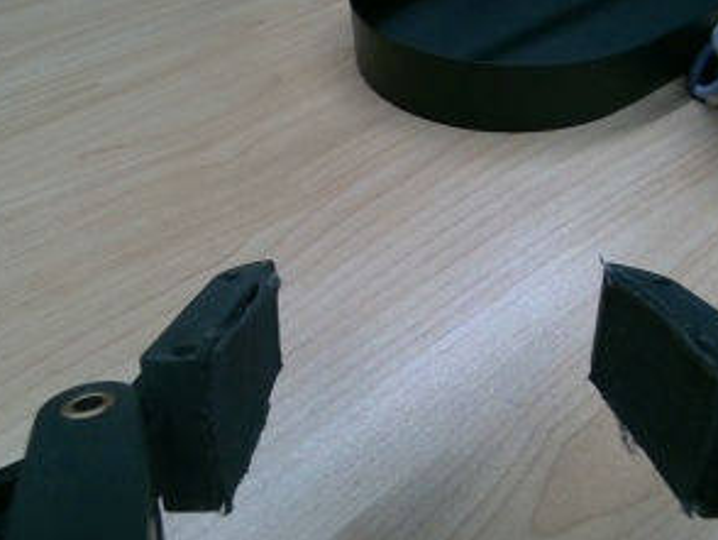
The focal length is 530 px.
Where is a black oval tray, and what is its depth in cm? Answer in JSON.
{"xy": [560, 30], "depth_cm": 27.0}
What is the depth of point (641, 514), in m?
0.125
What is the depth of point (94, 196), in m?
0.213
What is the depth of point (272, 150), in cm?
22.6
